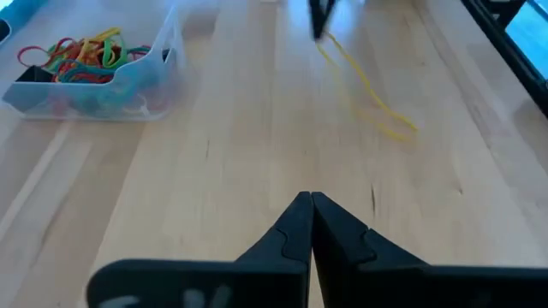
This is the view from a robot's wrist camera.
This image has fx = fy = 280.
the spot at (510, 38) depth value - 16 inches
closer: the spot at (271, 153) or the spot at (417, 221) - the spot at (417, 221)
shallower of the spot at (335, 79) and the spot at (150, 257) - the spot at (150, 257)
proximity winner the spot at (455, 21) vs the spot at (473, 176) - the spot at (473, 176)
